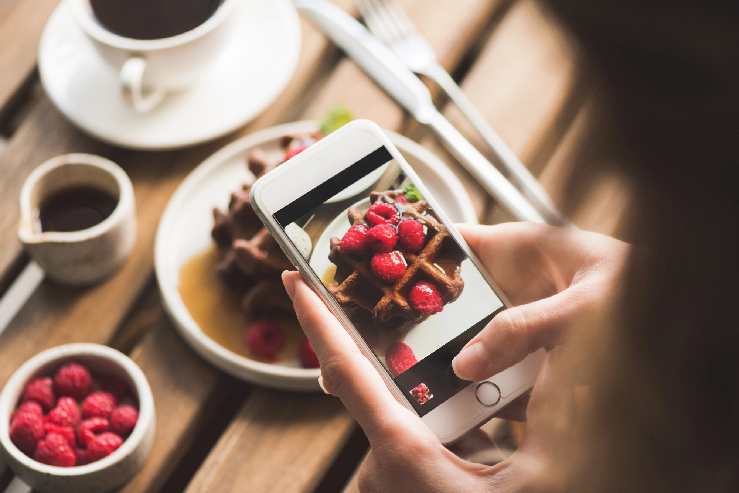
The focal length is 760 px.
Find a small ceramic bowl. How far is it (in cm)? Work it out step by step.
Location: (81, 243)
Edges: (74, 153), (82, 285)
Apparent size = √((82 - 74)² + (285 - 153)²) = 132 px
Actual size ≈ 7.1 cm
Distance from the camera = focal length · actual size / apparent size = 760 · 7.1 / 132 = 40.9 cm
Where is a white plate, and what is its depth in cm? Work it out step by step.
Location: (198, 223)
Edges: (161, 291), (422, 147)
Apparent size = √((422 - 161)² + (291 - 147)²) = 298 px
Actual size ≈ 17.4 cm
Distance from the camera = focal length · actual size / apparent size = 760 · 17.4 / 298 = 44.4 cm
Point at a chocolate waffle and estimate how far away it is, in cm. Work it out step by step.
Location: (252, 244)
Edges: (248, 315), (260, 150)
Apparent size = √((260 - 248)² + (315 - 150)²) = 165 px
Actual size ≈ 9.0 cm
Distance from the camera = focal length · actual size / apparent size = 760 · 9.0 / 165 = 41.5 cm
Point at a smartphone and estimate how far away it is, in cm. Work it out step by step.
Location: (390, 272)
Edges: (306, 150), (490, 416)
Apparent size = √((490 - 306)² + (416 - 150)²) = 323 px
Actual size ≈ 15.1 cm
Distance from the camera = focal length · actual size / apparent size = 760 · 15.1 / 323 = 35.5 cm
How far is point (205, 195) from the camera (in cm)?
45.1
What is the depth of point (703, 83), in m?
0.15
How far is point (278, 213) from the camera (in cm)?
35.6
